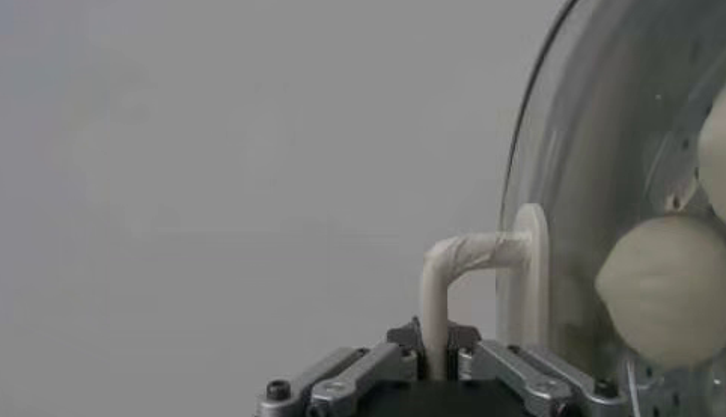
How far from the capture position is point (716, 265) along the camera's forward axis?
20.4 cm

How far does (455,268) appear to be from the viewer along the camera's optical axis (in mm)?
209

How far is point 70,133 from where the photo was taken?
0.490 meters

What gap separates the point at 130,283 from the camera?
0.502m

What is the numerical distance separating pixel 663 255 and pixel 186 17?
46.2 centimetres

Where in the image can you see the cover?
(603,119)

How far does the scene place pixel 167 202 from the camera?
503mm

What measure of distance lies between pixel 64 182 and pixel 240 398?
269mm

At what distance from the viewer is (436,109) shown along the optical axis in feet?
1.687

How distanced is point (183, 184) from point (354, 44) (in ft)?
0.724

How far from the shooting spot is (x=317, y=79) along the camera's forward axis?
19.94 inches

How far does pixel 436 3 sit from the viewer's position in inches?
19.99

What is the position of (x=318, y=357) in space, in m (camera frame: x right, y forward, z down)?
(-0.045, 0.512, 0.153)

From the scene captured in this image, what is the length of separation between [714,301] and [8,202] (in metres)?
0.566

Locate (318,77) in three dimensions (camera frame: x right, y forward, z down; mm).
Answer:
(-44, 507, -132)
